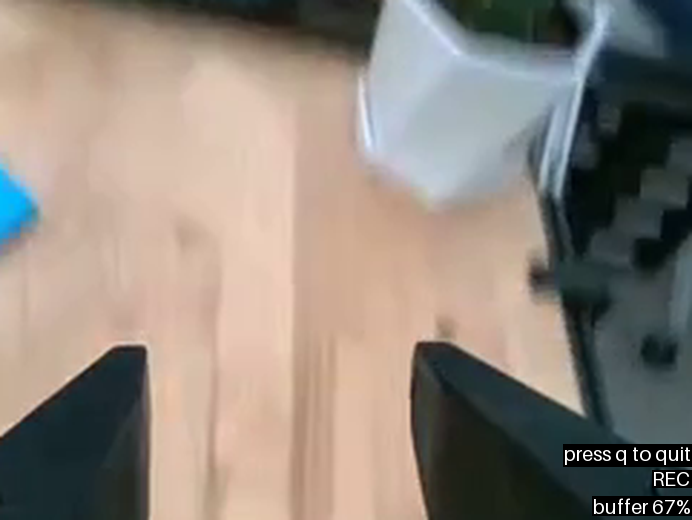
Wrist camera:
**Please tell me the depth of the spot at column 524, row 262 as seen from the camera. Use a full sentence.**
From the viewpoint of this photo, the spot at column 524, row 262 is 67.3 cm away.

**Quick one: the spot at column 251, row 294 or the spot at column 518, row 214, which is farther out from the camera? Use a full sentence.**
When the spot at column 518, row 214 and the spot at column 251, row 294 are compared by camera distance, the farther is the spot at column 518, row 214.

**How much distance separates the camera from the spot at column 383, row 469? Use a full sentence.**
The spot at column 383, row 469 appears at a camera distance of 53.5 cm.

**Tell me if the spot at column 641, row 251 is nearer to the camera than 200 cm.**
Yes

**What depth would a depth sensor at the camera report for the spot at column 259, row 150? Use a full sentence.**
The camera is separated from the spot at column 259, row 150 by 65.7 cm.

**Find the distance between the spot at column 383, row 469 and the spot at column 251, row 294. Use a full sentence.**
The Euclidean distance from the spot at column 383, row 469 to the spot at column 251, row 294 measures 13.1 cm.

